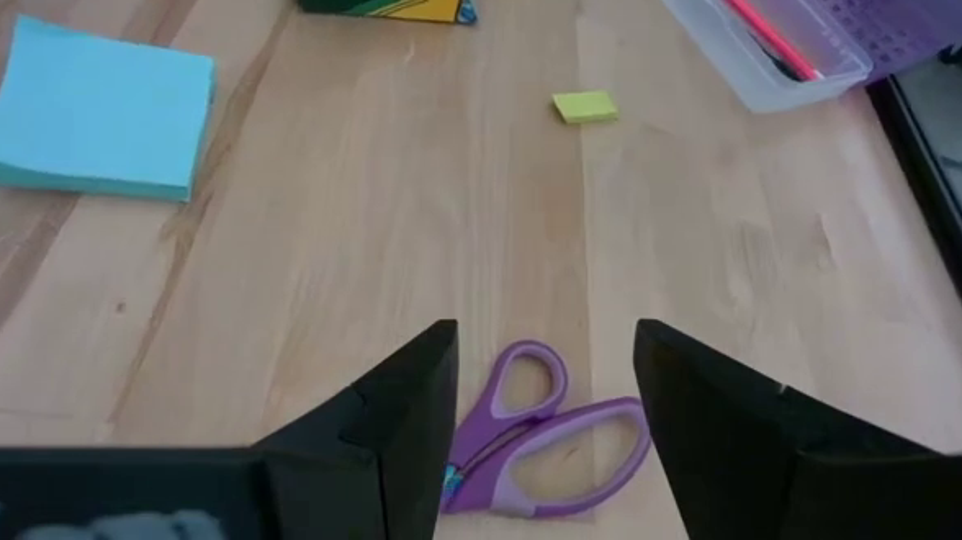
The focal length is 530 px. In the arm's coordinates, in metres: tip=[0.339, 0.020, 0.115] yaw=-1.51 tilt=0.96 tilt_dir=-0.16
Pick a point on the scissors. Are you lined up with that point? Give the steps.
Scissors: pixel (480, 488)
Going straight down, the gripper lands at: (427, 458)
Gap right in the image ≈ 0.021 m
Gap up in the image ≈ -0.010 m
Image right, in the arm's axes = (cos(yaw), sin(yaw)) = (cos(-1.51), sin(-1.51)) = (0.061, -0.998)
Image up, in the arm's axes = (-sin(yaw), cos(yaw)) = (0.998, 0.061)
Move = gap right * image right + gap up * image up = 0.021 * (0.061, -0.998) + (-0.010) * (0.998, 0.061) = (-0.009, -0.022) m
Target = tip + move = (0.339, 0.020) + (-0.009, -0.022) = (0.330, -0.002) m
Distance to move = sqrt((-0.009)^2 + (-0.022)^2) = 0.024 m
Lined up (within 0.02 m)? 0.024 >= 0.02, so no
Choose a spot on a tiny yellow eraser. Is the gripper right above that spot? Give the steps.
Tiny yellow eraser: pixel (584, 107)
Going straight down, the gripper lands at: (427, 458)
Gap right in the image ≈ 0.087 m
Gap up in the image ≈ 0.220 m
Image right, in the arm's axes = (cos(yaw), sin(yaw)) = (cos(-1.51), sin(-1.51)) = (0.061, -0.998)
Image up, in the arm's axes = (-sin(yaw), cos(yaw)) = (0.998, 0.061)
Move = gap right * image right + gap up * image up = 0.087 * (0.061, -0.998) + 0.220 * (0.998, 0.061) = (0.225, -0.073) m
Target = tip + move = (0.339, 0.020) + (0.225, -0.073) = (0.564, -0.053) m
Distance to move = sqrt(0.225^2 + (-0.073)^2) = 0.237 m
Lined up (within 0.02 m)? 0.237 >= 0.02, so no
